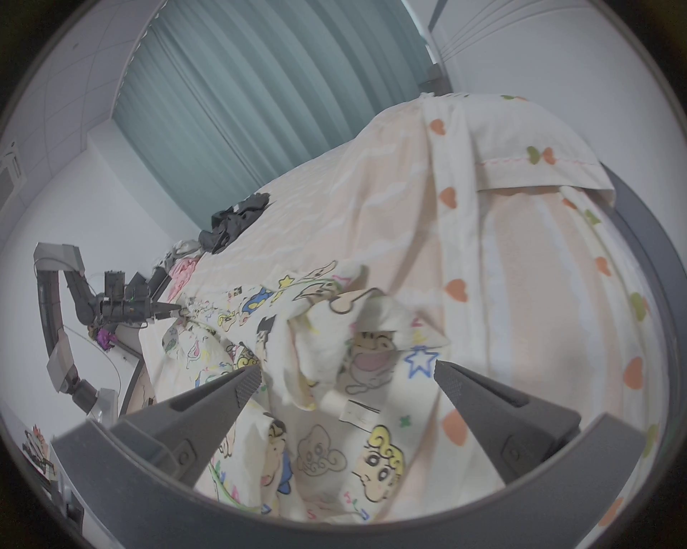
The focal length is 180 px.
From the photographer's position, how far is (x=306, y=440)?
0.339 feet

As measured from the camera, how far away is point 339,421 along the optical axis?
106mm

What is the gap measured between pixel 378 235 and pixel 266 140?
1.713 metres

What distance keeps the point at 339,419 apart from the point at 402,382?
5.0 cm

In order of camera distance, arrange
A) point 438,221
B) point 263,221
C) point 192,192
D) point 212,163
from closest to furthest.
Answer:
1. point 438,221
2. point 263,221
3. point 212,163
4. point 192,192

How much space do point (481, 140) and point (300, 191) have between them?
1.834 ft

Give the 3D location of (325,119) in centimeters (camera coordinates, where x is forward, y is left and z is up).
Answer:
(112.0, 13.7, 114.6)

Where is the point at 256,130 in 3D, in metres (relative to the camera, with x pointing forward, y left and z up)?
(1.221, 0.737, 1.212)

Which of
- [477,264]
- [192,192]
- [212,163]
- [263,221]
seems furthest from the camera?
[192,192]

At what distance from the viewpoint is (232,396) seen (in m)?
0.061

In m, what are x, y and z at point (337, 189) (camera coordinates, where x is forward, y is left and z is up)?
(0.269, 0.009, 0.131)

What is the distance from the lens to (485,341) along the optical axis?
4.09 inches

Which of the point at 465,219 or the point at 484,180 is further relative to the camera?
the point at 484,180

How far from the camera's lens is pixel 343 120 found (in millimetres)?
1108

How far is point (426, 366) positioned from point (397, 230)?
0.389ft

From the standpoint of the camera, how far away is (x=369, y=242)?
0.177 meters

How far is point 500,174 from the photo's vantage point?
6.65 inches

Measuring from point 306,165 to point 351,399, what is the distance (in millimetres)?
1217

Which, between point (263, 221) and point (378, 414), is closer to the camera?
point (378, 414)

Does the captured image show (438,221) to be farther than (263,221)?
No

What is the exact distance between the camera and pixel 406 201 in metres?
0.174

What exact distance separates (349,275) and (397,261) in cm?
4.2

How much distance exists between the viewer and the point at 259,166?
4.855ft
